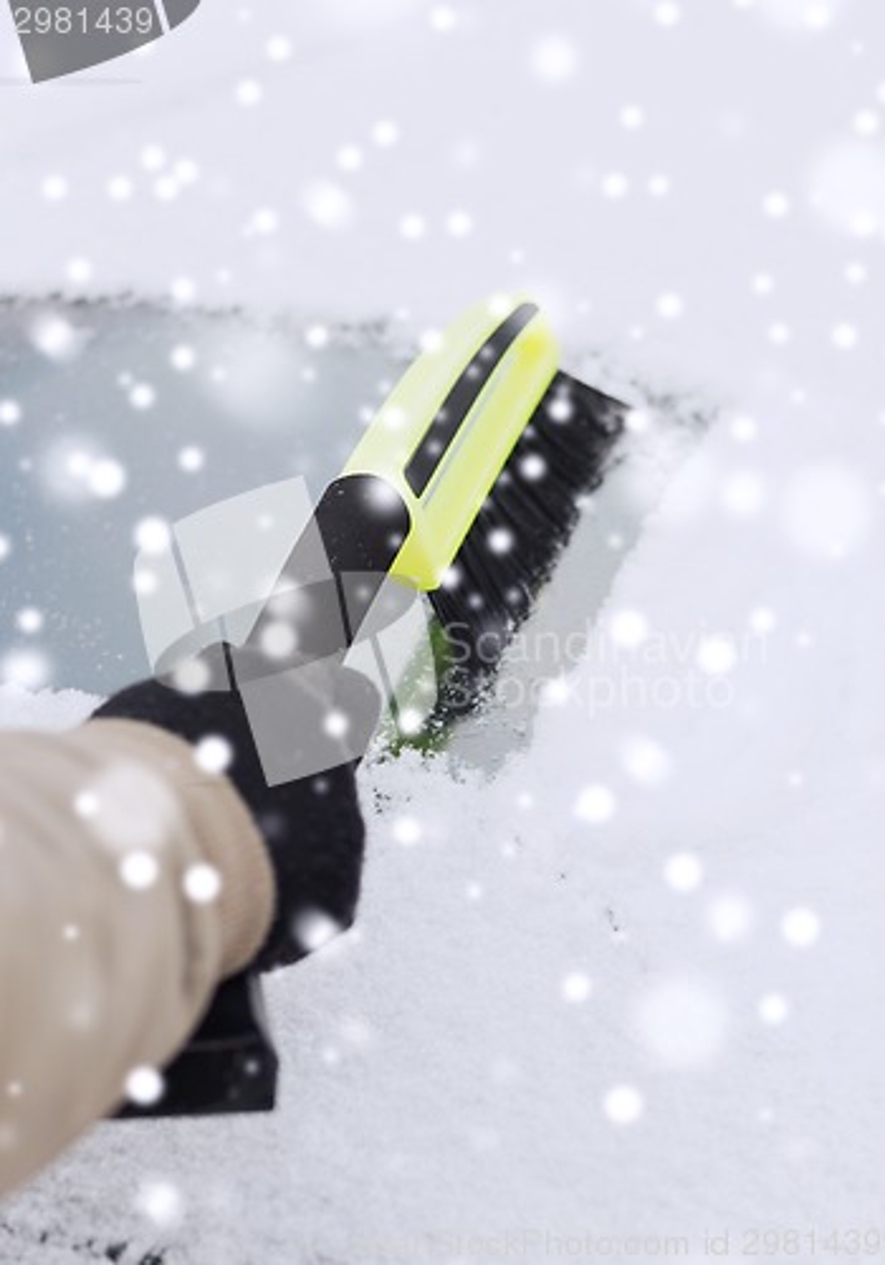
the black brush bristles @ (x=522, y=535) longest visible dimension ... 8.0 in
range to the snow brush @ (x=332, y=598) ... 36.5 in
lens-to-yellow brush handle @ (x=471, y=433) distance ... 41.1 in
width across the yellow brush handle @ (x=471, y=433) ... 2.7 in
